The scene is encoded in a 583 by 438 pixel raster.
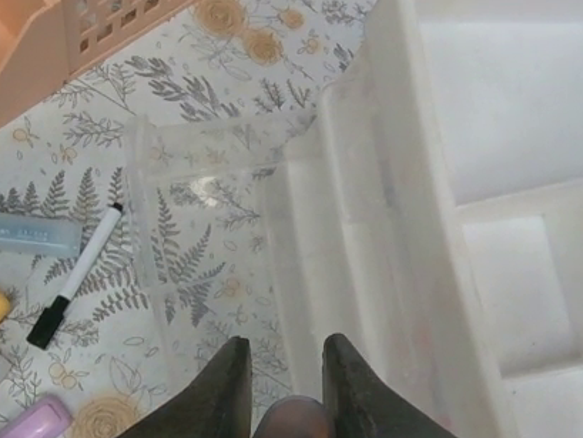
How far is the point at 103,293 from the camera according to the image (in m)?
0.395

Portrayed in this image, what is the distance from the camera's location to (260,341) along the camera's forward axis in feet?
1.355

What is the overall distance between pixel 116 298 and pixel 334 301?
5.69 inches

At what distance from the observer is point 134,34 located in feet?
1.489

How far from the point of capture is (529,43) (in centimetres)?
28.3

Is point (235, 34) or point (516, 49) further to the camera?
point (235, 34)

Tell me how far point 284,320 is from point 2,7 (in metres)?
0.276

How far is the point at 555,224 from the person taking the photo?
0.251 meters

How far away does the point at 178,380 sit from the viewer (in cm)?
39.0

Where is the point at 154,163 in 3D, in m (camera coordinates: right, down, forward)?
(-0.095, -0.038, 0.433)

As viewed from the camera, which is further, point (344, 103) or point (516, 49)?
point (344, 103)

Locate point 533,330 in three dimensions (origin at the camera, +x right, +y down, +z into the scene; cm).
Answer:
(9.5, 4.4, 24.0)

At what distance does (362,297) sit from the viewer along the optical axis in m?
0.293

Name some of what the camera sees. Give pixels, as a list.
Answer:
- clear drawer (207, 209)

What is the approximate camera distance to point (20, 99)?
40.1cm

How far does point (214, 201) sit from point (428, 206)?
9.09 inches

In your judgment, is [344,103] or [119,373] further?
[119,373]

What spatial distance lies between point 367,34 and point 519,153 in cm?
8.3
